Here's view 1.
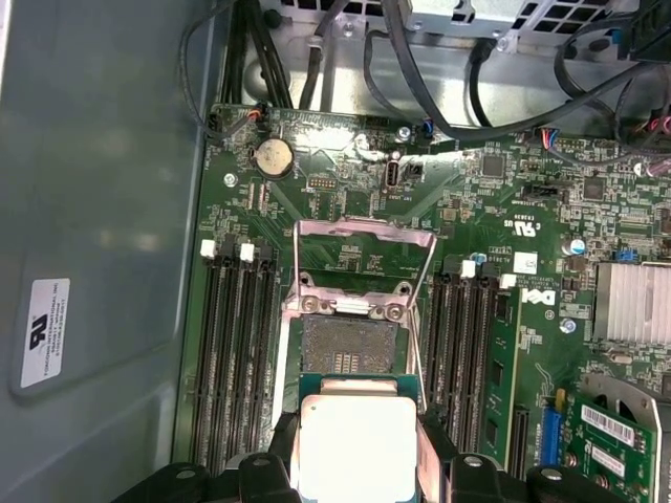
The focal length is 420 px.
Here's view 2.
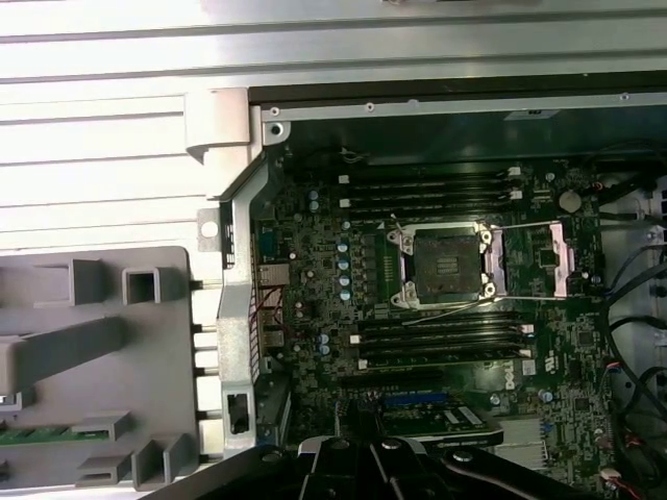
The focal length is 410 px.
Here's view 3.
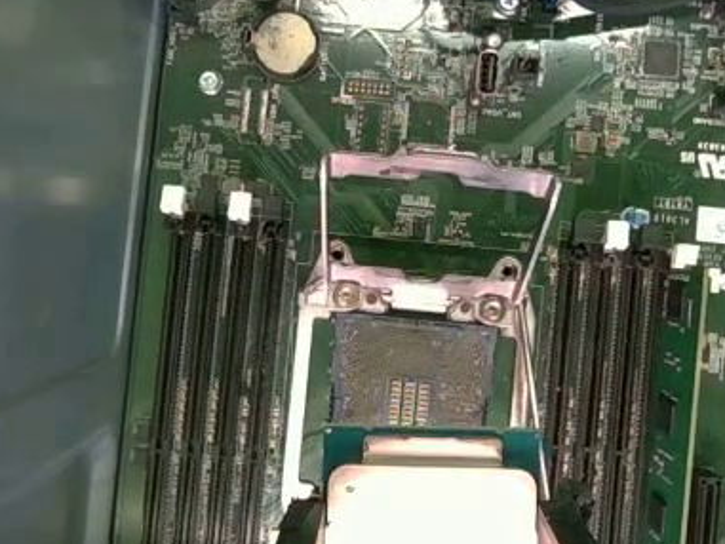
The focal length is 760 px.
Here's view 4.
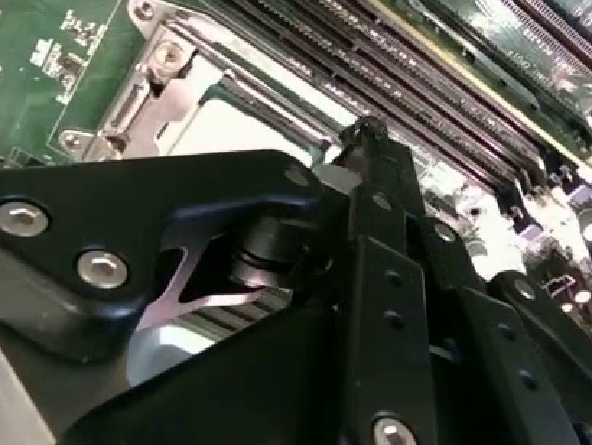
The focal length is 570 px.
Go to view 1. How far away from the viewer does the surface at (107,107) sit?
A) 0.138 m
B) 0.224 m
A
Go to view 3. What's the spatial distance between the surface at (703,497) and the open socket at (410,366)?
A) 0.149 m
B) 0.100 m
B
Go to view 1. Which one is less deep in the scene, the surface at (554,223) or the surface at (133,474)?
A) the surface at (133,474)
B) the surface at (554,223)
A
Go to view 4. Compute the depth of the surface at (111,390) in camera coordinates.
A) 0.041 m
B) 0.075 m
B
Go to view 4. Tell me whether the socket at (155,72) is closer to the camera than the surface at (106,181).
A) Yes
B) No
B
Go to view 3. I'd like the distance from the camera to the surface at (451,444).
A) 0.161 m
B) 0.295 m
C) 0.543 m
A
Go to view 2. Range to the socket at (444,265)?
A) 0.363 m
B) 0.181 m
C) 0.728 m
A
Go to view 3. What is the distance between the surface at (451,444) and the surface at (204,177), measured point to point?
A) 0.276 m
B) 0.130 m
B
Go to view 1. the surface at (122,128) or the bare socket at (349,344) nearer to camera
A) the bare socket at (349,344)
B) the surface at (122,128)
B
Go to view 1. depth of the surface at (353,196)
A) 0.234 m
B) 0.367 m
A
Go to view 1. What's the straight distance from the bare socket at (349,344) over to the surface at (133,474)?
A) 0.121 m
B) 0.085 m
A
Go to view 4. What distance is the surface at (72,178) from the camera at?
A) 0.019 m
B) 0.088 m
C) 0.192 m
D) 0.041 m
B
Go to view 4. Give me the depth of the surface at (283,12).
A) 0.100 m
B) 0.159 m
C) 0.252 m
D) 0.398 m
B
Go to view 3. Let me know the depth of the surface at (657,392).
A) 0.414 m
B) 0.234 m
B
